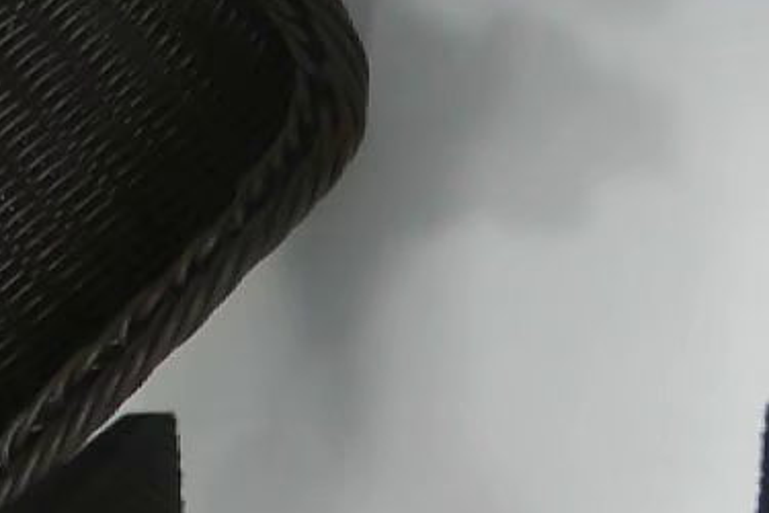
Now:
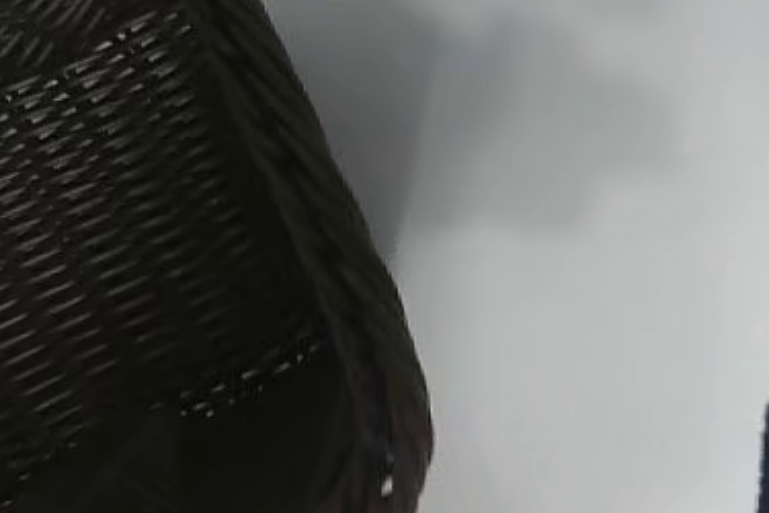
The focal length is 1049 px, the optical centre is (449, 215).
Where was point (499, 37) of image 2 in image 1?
[494, 33]
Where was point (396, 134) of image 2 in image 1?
[391, 129]
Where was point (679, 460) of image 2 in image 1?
[673, 456]
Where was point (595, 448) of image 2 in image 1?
[589, 444]
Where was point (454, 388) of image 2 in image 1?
[448, 384]
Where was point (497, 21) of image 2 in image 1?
[492, 17]
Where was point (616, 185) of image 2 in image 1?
[610, 181]
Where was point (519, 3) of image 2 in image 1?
out of view
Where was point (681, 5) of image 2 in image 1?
[677, 0]
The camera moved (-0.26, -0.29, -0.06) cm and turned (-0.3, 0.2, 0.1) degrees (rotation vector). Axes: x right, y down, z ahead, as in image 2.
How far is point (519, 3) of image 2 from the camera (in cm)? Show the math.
Match in image 1: out of view, so can't triangulate
Depth by eye ≈ 33.6 cm
